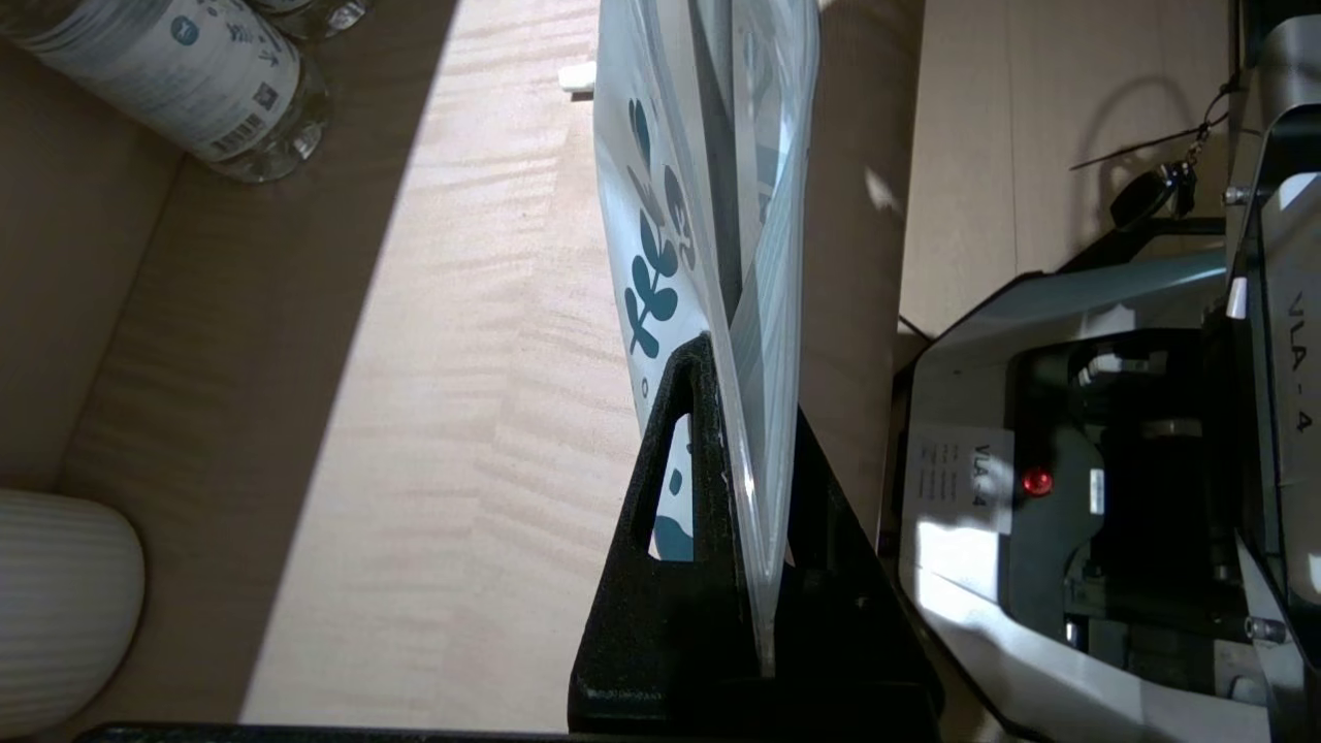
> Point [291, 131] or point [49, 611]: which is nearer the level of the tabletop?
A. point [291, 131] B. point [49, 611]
A.
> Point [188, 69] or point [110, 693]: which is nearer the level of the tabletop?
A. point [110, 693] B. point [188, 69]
A.
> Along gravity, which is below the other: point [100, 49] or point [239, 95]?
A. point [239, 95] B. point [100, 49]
A.
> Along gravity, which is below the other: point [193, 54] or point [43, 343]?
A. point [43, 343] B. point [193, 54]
A.
